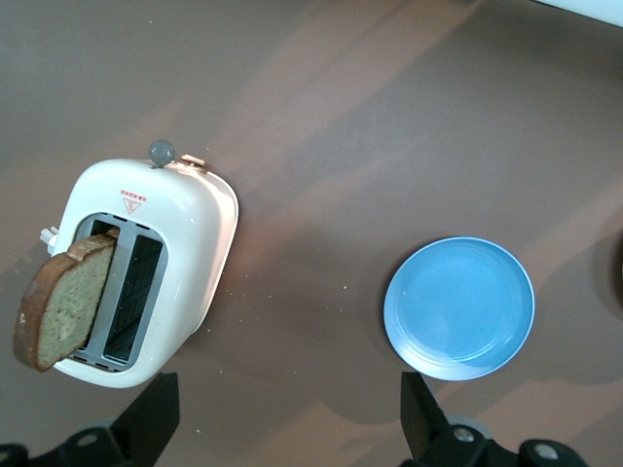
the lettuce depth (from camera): lettuce not found
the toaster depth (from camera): 345 mm
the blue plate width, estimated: 200 mm
